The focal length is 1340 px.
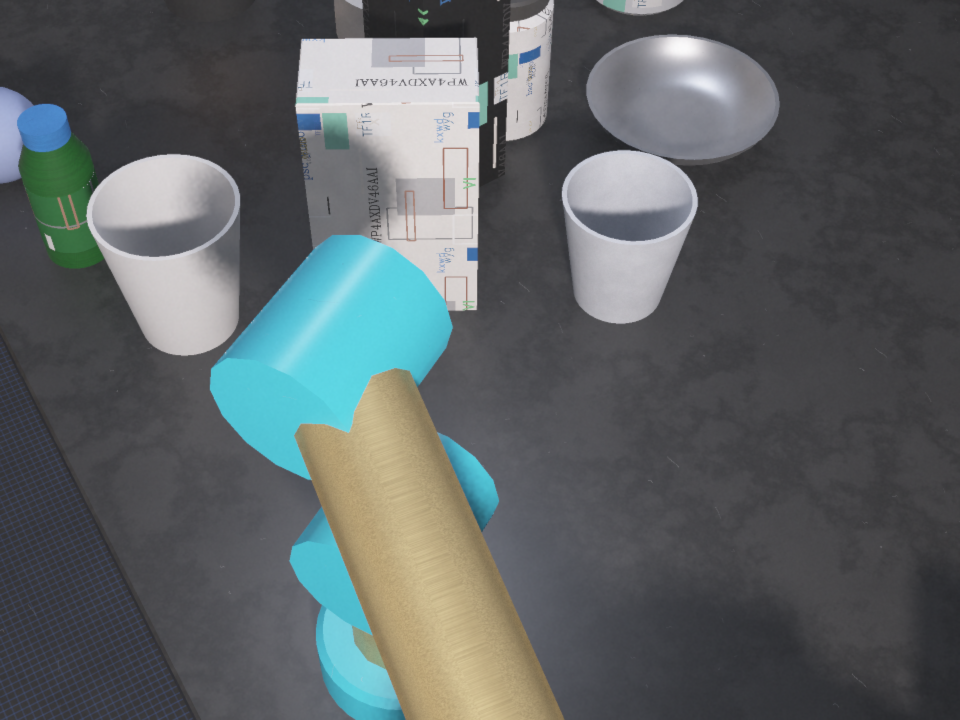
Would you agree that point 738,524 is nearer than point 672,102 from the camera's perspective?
Yes

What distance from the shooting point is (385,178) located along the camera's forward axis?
0.79 m

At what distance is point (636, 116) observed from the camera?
1.00 m

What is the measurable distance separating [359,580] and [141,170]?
0.42 meters

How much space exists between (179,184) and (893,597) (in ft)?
1.61

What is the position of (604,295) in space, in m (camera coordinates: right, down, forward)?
(0.079, -0.041, 0.853)

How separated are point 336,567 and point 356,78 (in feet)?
0.98

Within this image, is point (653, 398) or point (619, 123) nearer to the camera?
point (653, 398)

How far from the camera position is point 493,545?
2.524ft

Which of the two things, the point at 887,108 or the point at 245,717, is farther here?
the point at 887,108

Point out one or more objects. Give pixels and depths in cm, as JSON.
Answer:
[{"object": "bottle", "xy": [58, 185], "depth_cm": 84.5}, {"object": "cup", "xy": [168, 224], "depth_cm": 85.6}]

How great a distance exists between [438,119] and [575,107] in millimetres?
280

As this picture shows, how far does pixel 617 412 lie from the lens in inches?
32.71

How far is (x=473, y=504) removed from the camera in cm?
61.7

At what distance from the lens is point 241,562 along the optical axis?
760mm

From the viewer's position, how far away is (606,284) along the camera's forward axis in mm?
842

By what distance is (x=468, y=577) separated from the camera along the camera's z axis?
0.48 meters

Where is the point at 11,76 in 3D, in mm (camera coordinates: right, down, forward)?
(-359, -217, 1028)
